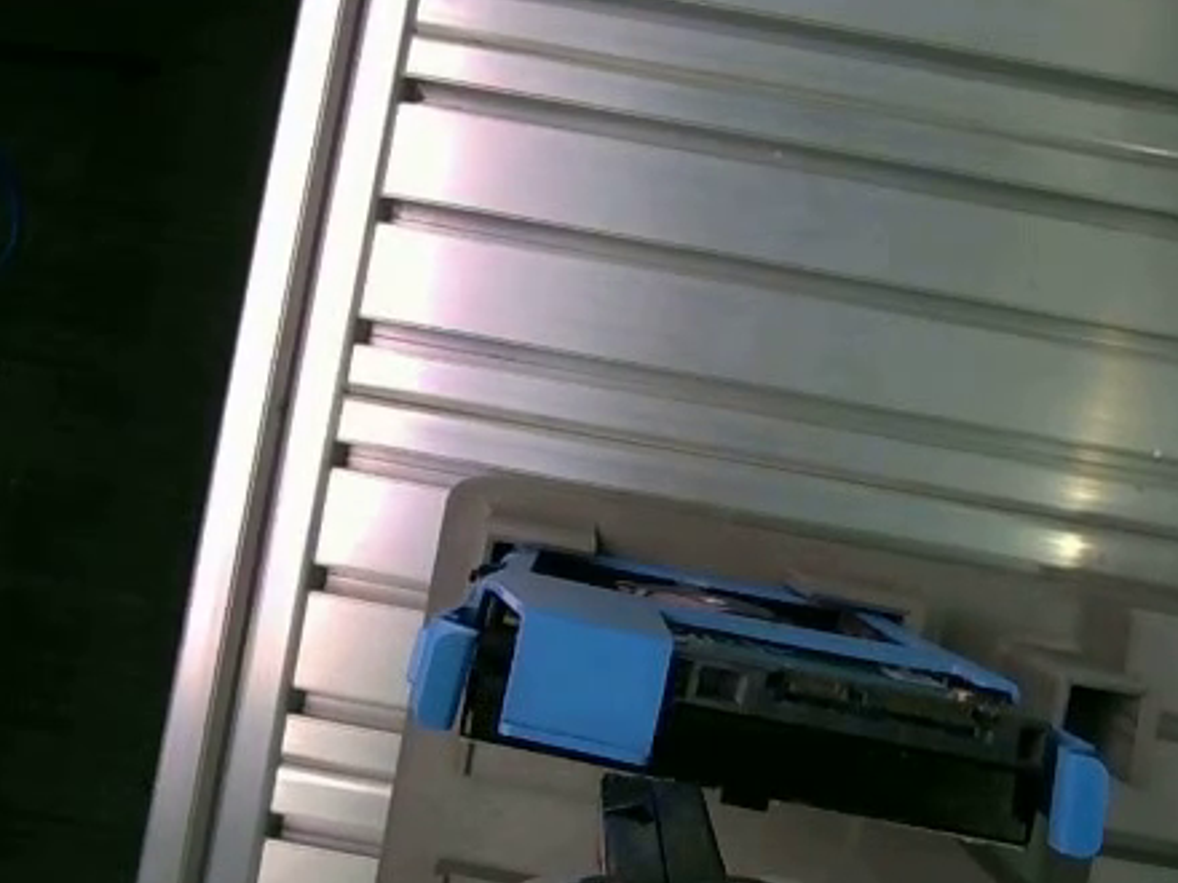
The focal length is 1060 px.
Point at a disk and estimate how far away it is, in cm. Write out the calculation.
Position in the image: (767, 697)
Opposite edges: (427, 623), (1103, 765)
Apparent size = √((1103 − 427)² + (765 − 623)²) = 691 px
True size ≈ 11.3 cm
Depth = focal length × true size / apparent size = 1060 × 11.3 / 691 = 17.3 cm
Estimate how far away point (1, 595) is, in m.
1.152
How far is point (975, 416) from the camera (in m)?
0.338
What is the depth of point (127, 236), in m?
1.166
